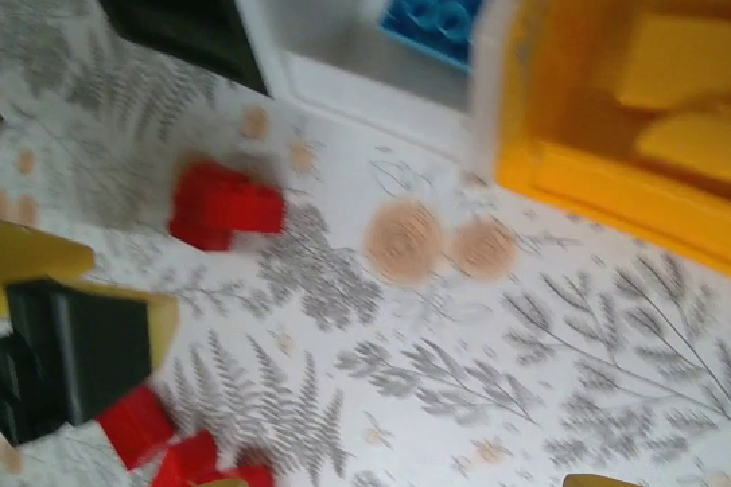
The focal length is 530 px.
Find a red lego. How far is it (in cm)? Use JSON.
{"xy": [136, 425], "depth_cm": 33.0}
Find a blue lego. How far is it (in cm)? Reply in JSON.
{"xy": [430, 15], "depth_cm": 22.9}
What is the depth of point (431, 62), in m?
0.25
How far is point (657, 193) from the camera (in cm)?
17.6
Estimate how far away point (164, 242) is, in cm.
33.8
